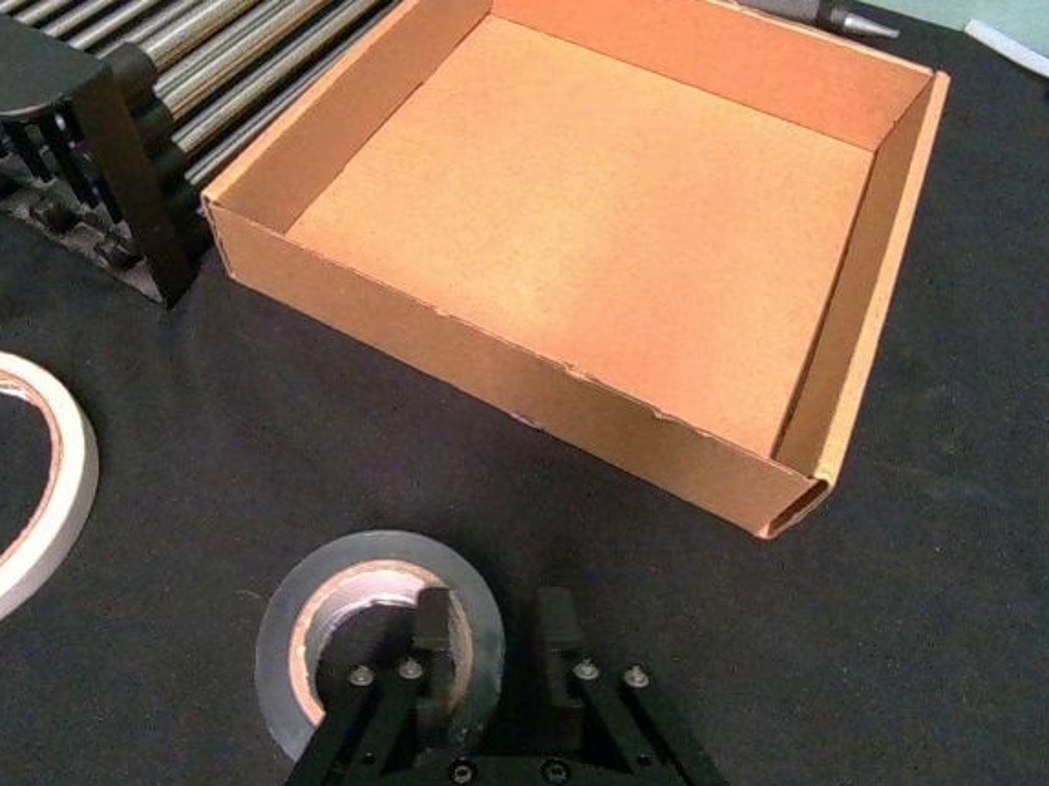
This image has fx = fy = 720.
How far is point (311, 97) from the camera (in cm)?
24.8
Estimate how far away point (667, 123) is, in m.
0.309
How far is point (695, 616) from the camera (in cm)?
20.0
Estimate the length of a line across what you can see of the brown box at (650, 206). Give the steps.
True span ≈ 20.1 cm
Endpoints: (343, 57), (882, 320)
Apparent span = √((882 - 343)² + (320 - 57)²) = 600 px
